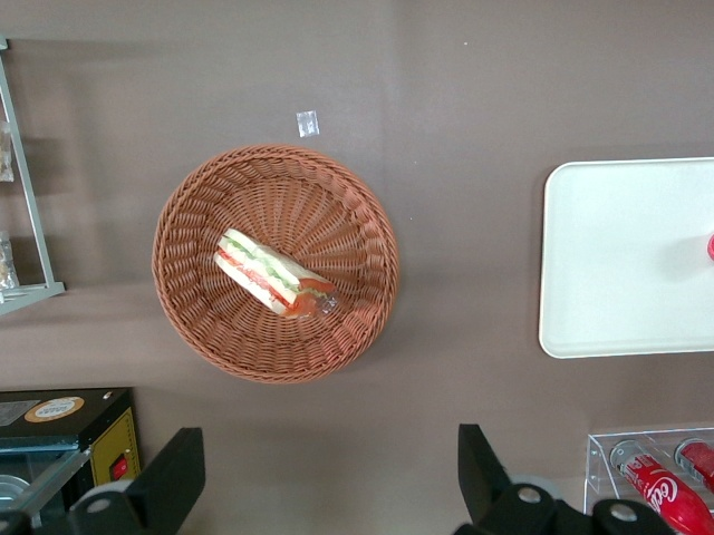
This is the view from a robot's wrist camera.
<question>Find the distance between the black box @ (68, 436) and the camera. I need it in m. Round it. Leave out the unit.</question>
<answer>0.48</answer>
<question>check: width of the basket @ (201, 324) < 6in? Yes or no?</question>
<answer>no</answer>
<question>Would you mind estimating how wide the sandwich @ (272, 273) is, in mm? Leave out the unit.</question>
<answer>58</answer>
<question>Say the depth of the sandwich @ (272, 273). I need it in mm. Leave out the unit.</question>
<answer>470</answer>
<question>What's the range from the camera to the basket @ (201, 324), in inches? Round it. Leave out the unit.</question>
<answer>22</answer>
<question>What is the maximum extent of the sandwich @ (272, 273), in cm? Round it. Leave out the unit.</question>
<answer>16</answer>
